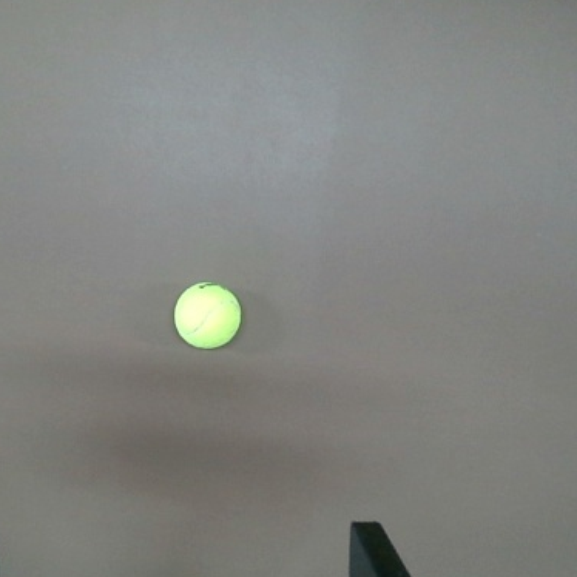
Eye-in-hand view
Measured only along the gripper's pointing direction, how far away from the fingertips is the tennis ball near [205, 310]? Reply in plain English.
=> The forward distance from the fingertips along the tool axis to the tennis ball near [205, 310] is 42.6 cm.
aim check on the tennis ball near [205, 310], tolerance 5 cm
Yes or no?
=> Yes.
